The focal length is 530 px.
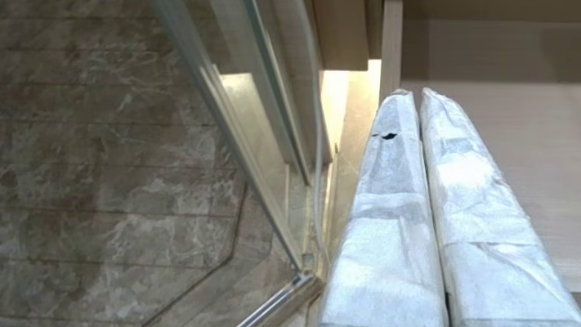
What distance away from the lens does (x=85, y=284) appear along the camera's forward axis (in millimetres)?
743

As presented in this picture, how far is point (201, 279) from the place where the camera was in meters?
0.722

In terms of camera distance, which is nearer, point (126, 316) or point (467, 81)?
point (467, 81)

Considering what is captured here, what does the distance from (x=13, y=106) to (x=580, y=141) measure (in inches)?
32.89

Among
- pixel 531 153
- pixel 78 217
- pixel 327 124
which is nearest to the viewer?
pixel 531 153

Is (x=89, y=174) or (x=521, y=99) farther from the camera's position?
(x=89, y=174)

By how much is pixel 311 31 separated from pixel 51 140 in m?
0.492

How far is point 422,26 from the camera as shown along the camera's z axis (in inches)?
23.48

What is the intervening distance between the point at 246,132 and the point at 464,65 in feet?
0.902

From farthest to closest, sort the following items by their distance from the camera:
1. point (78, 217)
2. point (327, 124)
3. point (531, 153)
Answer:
point (78, 217)
point (327, 124)
point (531, 153)

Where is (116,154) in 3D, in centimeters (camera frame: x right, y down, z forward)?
(-25.4, -1.4, 83.4)

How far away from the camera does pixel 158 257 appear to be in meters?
0.746

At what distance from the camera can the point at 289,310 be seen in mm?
688

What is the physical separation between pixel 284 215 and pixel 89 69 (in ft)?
1.667

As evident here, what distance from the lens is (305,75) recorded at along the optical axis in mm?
591

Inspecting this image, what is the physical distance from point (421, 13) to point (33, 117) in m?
0.629

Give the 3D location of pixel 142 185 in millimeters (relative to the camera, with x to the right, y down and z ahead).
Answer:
(-208, 30, 803)

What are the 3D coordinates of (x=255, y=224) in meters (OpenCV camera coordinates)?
(-0.045, 0.083, 0.748)

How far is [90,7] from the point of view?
99.6 centimetres

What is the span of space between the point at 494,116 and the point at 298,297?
13.22 inches

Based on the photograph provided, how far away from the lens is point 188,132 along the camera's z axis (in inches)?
32.95

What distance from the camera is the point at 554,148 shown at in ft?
1.670

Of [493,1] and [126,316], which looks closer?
[493,1]
